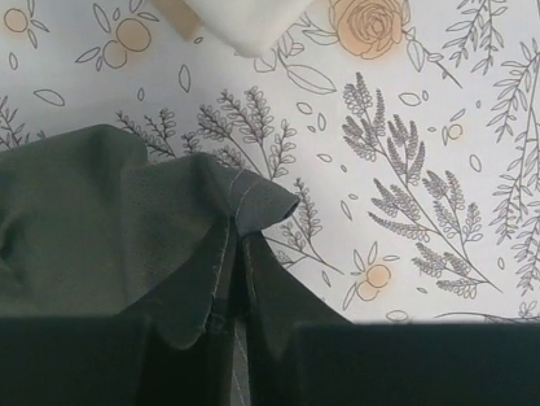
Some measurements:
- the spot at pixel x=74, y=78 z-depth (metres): 0.18
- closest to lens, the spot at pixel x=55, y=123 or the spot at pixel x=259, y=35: spot at pixel x=259, y=35
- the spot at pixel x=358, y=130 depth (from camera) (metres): 0.20
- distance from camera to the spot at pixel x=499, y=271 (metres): 0.23
